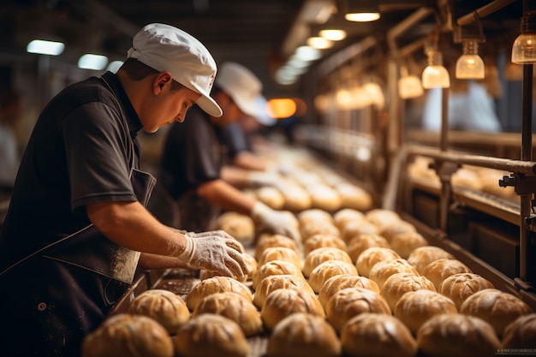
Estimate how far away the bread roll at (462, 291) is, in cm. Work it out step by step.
Edges: (438, 290), (494, 287)
True size ≈ 23.4 cm
Size in pixels = √((494 − 438)² + (290 − 287)²) = 56 px
Focal length ≈ 520 px
Depth = focal length × true size ÷ size in pixels = 520 × 23.4 ÷ 56 = 217.3 cm
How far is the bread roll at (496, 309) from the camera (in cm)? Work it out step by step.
Edges: (459, 309), (532, 311)
True size ≈ 26.4 cm
Size in pixels = √((532 − 459)² + (311 − 309)²) = 73 px
Depth = focal length × true size ÷ size in pixels = 520 × 26.4 ÷ 73 = 188.1 cm
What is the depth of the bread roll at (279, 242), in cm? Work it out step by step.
Edges: (254, 254), (297, 246)
True size ≈ 26.8 cm
Size in pixels = √((297 − 254)² + (254 − 246)²) = 44 px
Depth = focal length × true size ÷ size in pixels = 520 × 26.8 ÷ 44 = 316.7 cm
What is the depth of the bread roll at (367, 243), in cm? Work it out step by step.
Edges: (348, 254), (385, 238)
True size ≈ 23.4 cm
Size in pixels = √((385 − 348)² + (254 − 238)²) = 40 px
Depth = focal length × true size ÷ size in pixels = 520 × 23.4 ÷ 40 = 304.2 cm
